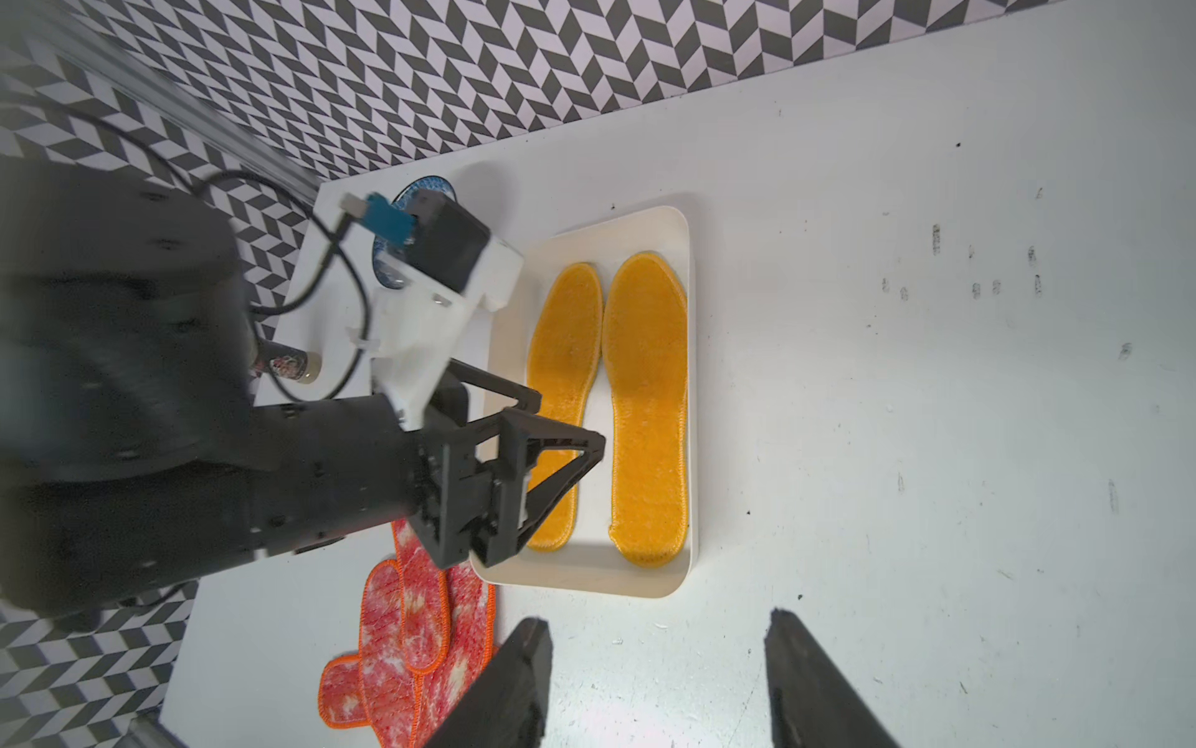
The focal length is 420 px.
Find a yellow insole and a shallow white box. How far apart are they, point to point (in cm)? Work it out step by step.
Yellow insole: at (645, 328), depth ≈ 33.9 cm
Shallow white box: at (587, 565), depth ≈ 31.9 cm
Difference across the image ≈ 17.7 cm
Depth difference = 33.9 - 31.9 = 2.0 cm
Straight-line distance = √(difference across the image² + depth difference²) = √(17.7² + 2.0²) = 17.8 cm
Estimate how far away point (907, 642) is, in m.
0.243
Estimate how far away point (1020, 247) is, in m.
0.265
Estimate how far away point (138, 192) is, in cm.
11.4
